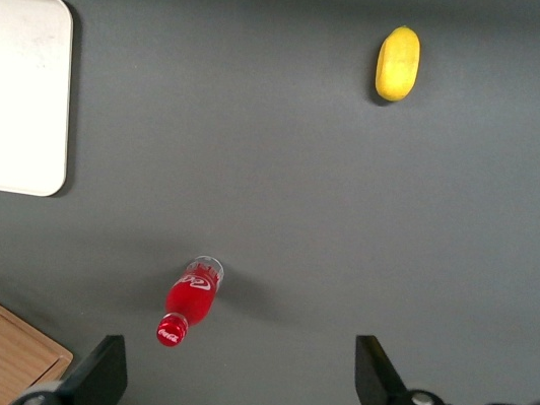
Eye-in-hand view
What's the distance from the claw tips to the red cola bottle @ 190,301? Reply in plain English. I estimate 29.2 cm.
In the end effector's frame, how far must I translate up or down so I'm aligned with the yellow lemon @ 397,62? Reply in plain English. Go 18.9 cm up.
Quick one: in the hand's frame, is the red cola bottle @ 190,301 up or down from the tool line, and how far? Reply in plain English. It's 8.5 cm down in the gripper's frame.
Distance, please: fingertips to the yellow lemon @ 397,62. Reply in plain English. Roughly 42.9 cm.
